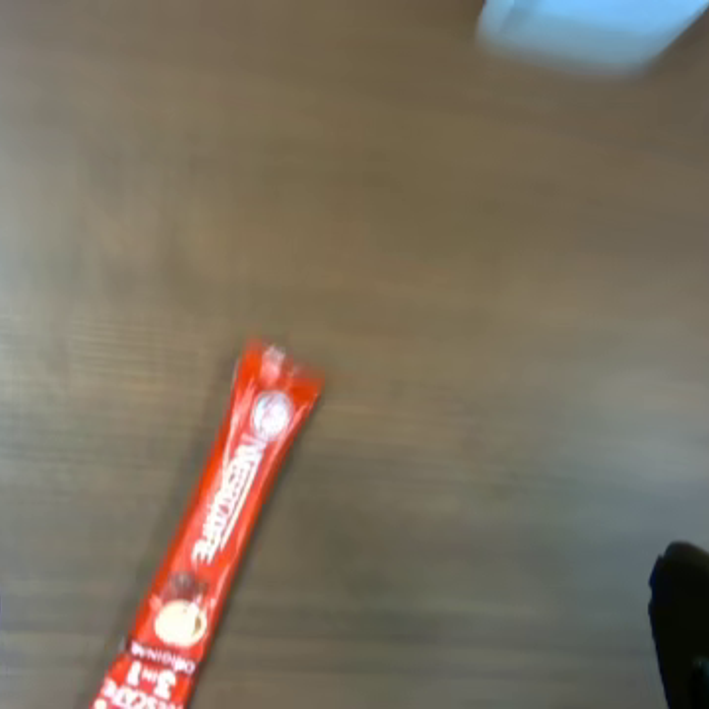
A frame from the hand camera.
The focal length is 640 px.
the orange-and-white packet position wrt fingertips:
Left: 6 cm, then down: 13 cm, then forward: 9 cm
